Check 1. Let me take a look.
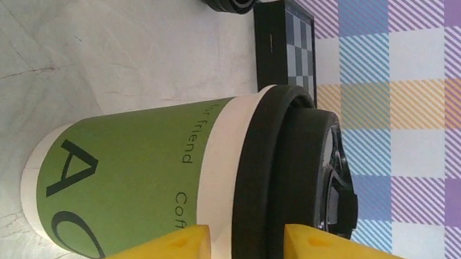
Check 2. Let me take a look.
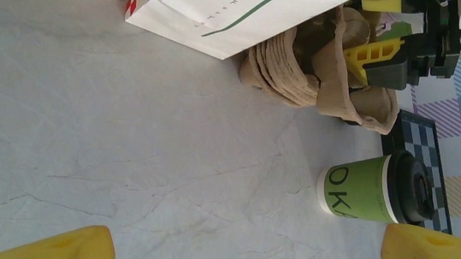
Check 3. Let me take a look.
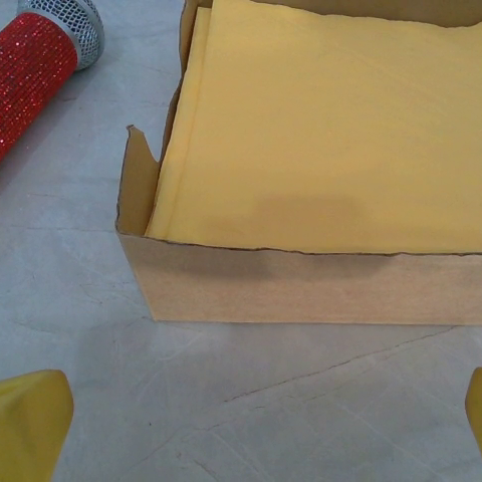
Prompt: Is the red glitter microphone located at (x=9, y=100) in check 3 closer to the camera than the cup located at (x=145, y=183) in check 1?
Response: No.

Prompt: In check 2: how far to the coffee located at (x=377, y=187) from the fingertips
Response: 31.9 cm.

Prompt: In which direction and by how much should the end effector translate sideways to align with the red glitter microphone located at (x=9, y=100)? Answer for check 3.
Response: Left by 13.0 cm.

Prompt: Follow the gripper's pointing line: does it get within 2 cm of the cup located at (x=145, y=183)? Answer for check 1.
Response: No.

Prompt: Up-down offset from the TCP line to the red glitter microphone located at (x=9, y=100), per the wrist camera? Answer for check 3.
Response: Up by 5.0 cm.

